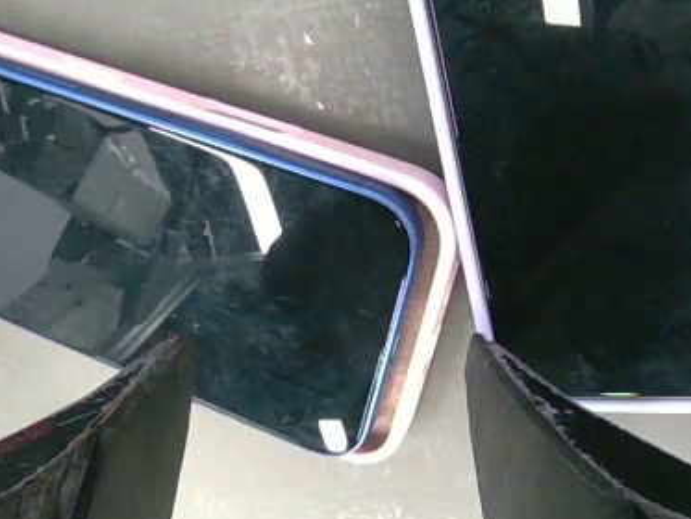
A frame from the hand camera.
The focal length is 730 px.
farther-by the surface at x=154, y=152 vs the surface at x=608, y=464 - 7.3 centimetres.
Distance (the surface at x=484, y=297, the surface at x=460, y=154) - 3.0 centimetres.
the surface at x=460, y=154 distance to camera - 13.9 centimetres.
farther of the surface at x=484, y=297 and the surface at x=502, y=362 - The surface at x=484, y=297.
